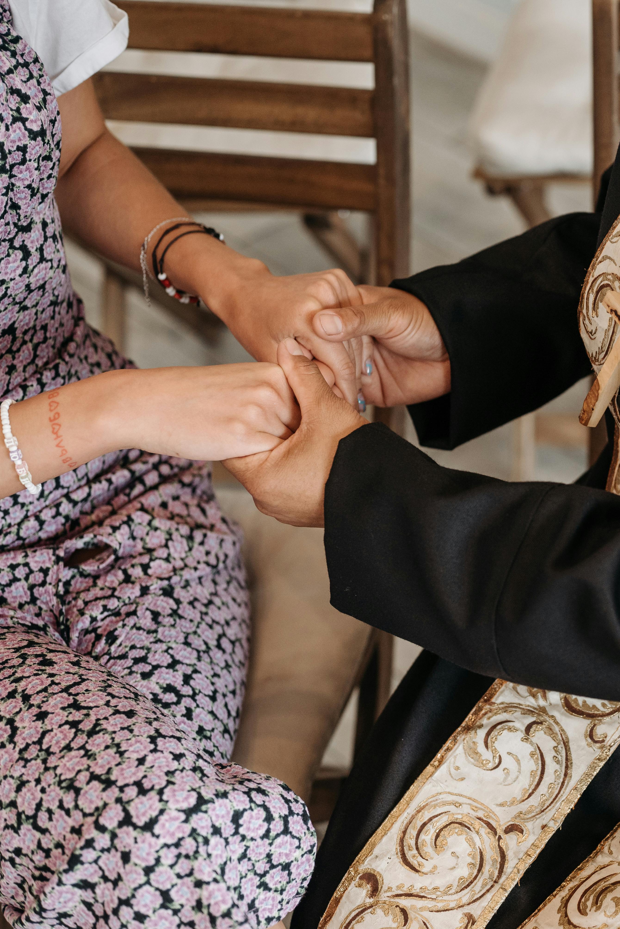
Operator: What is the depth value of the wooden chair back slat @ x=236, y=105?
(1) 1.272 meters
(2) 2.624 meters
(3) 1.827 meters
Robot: (1)
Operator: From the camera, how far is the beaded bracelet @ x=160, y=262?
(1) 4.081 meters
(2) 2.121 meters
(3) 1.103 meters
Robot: (3)
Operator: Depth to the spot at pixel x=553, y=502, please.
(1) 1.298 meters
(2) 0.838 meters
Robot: (2)
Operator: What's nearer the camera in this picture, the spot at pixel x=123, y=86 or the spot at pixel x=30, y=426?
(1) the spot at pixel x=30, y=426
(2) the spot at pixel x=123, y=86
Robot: (1)
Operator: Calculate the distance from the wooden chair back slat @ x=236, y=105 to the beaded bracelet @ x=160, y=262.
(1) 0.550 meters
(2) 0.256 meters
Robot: (2)
